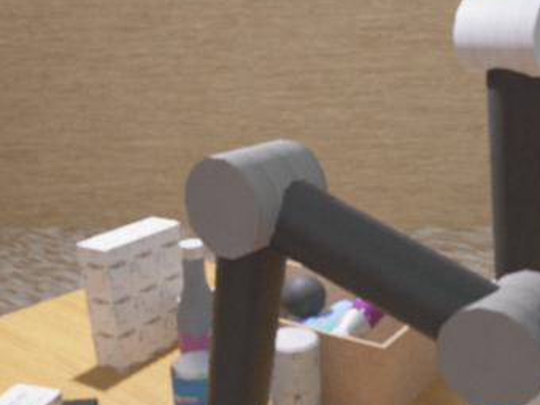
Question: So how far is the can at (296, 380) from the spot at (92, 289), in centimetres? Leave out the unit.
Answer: 36.3

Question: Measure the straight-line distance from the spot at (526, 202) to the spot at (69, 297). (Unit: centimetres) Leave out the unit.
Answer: 90.4

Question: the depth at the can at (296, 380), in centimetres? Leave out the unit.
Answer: 82.2

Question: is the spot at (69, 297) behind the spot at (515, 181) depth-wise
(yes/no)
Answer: Yes.

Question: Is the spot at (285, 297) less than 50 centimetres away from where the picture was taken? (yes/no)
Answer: No.

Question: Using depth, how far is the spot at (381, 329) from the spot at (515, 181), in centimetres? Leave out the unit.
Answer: 34.7

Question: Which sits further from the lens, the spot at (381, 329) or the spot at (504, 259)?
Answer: spot at (381, 329)

